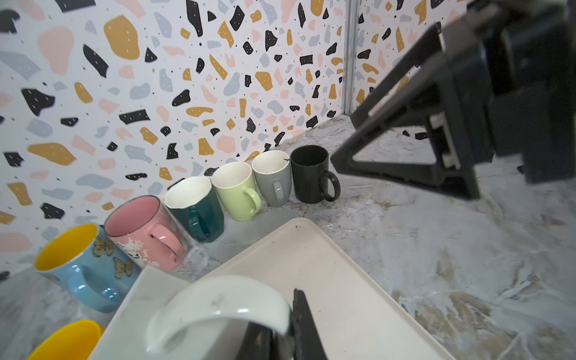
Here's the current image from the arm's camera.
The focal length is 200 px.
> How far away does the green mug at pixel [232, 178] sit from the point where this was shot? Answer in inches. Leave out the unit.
17.4
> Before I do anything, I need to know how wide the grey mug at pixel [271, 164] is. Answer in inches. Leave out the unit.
2.9
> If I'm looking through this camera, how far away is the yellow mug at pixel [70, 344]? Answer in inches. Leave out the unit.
9.4
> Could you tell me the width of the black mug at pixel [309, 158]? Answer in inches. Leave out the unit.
3.1
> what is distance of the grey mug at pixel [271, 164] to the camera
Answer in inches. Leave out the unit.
17.8
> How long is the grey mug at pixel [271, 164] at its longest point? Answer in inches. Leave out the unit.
4.6
